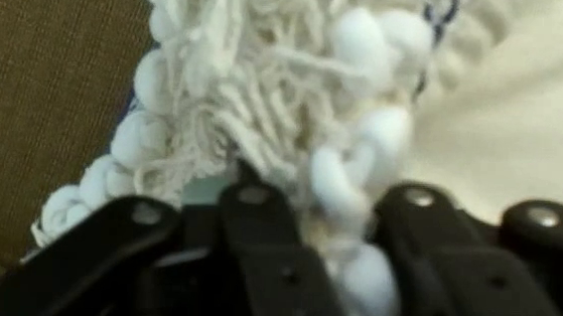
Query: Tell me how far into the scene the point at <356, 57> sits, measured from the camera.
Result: That's 13.0 cm.
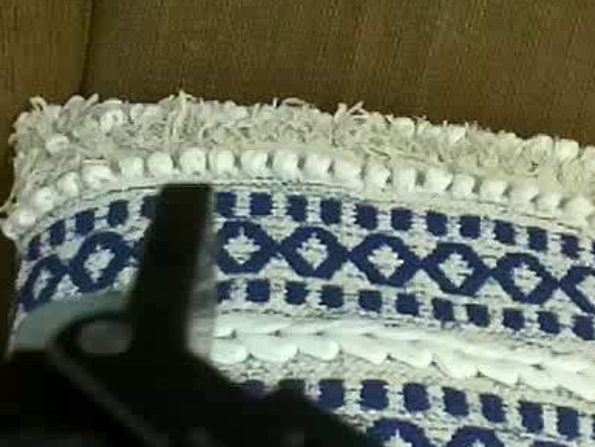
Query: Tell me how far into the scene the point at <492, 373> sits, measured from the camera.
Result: That's 62.6 cm.
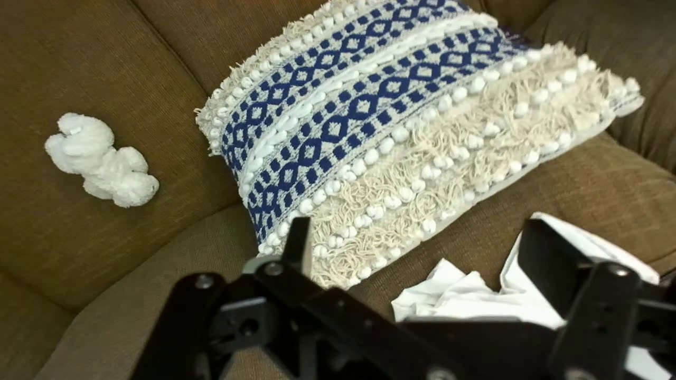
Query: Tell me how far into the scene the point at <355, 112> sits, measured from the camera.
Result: That's 46.3 cm.
